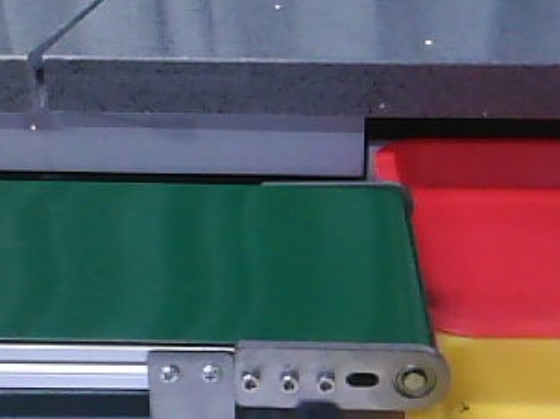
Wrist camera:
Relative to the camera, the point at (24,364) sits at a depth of 34.8 cm.
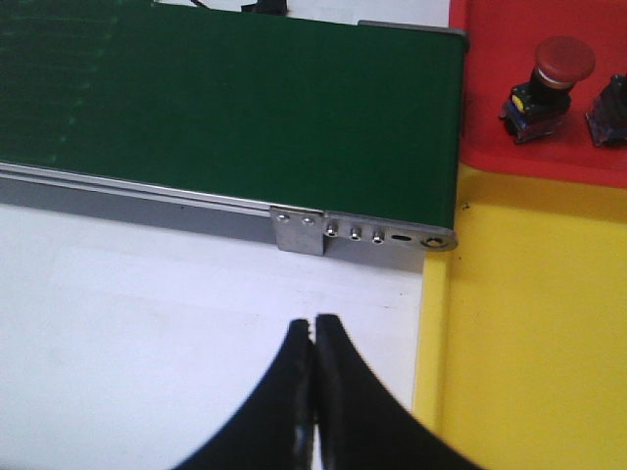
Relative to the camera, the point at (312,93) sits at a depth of 32.1 cm.
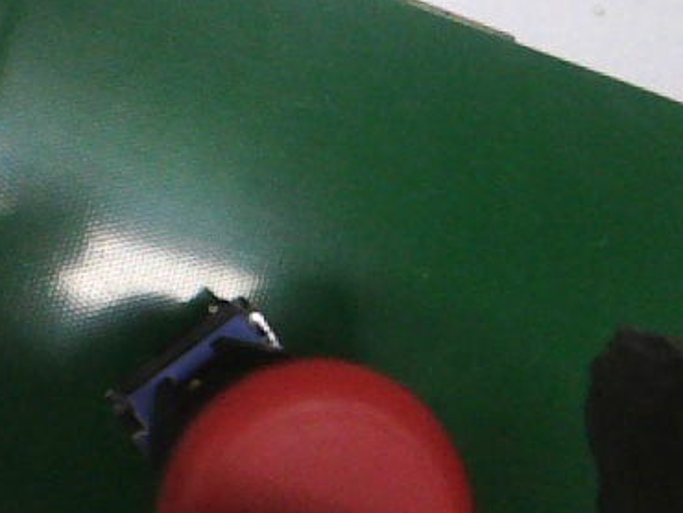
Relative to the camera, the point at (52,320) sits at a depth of 16.9 cm.
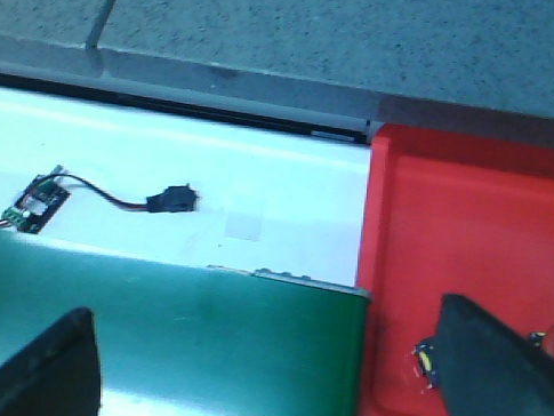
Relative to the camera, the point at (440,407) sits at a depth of 40.7 cm.
